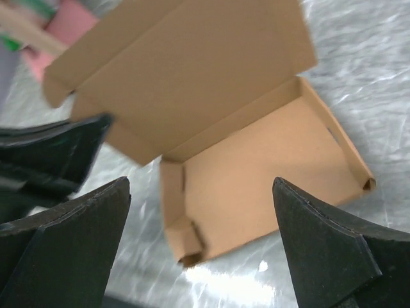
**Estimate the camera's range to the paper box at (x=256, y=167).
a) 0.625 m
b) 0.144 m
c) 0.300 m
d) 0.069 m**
c

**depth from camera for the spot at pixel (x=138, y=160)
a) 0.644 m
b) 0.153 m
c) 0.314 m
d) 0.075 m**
c

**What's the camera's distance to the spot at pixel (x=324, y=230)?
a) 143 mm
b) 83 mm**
b

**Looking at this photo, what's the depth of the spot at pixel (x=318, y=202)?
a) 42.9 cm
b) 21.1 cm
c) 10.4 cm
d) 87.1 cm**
c

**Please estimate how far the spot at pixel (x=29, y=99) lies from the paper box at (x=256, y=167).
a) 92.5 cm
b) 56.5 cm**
b

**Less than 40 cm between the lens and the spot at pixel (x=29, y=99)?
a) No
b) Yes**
a

